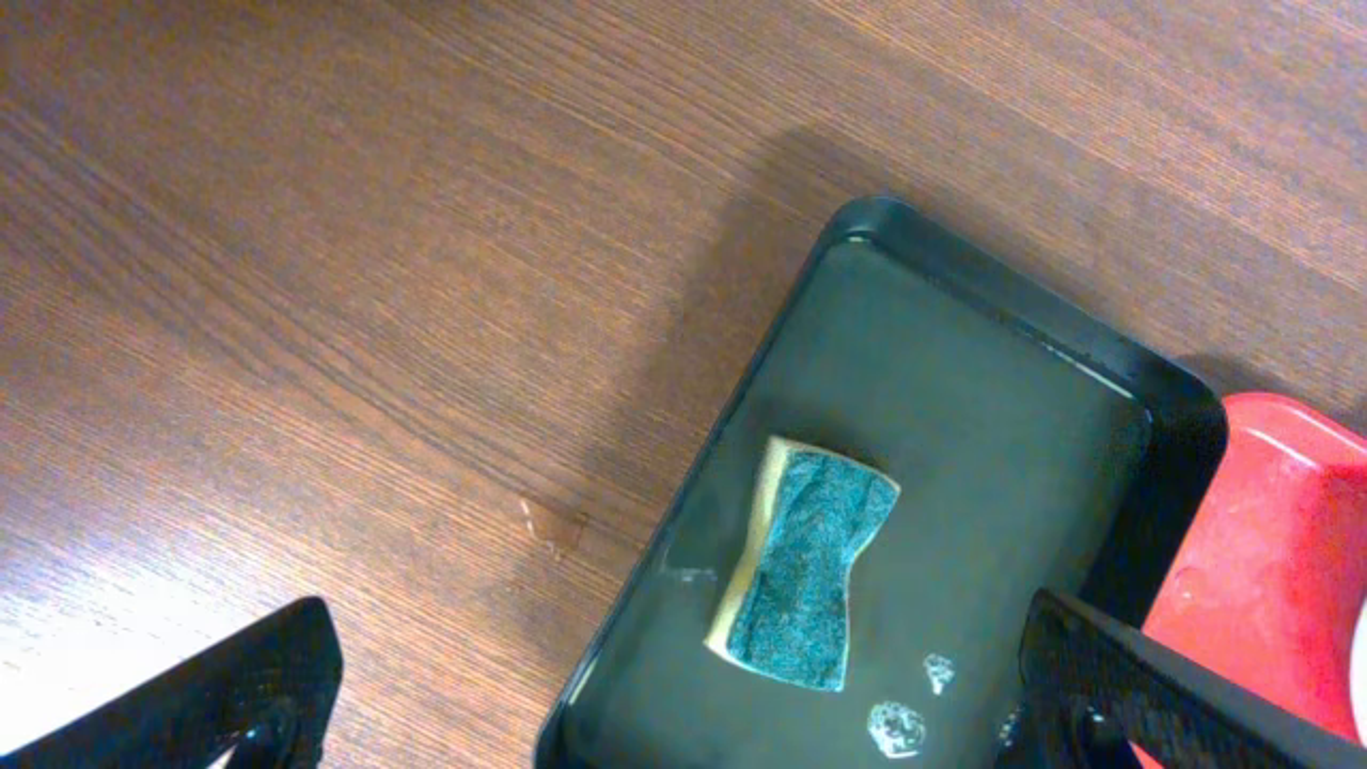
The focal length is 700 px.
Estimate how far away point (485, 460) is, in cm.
30.0
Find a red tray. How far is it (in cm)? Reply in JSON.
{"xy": [1254, 609], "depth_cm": 31.5}
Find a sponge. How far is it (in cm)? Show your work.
Location: (823, 498)
Edges: (770, 675), (840, 455)
Size in the image = sqrt((840 - 770)**2 + (675 - 455)**2) = 231 px
Real size ~ 9.0 cm
Distance from the camera = focal length * real size / size in the image = 700 * 9.0 / 231 = 27.3 cm
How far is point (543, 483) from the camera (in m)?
0.301
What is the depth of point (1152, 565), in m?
0.281
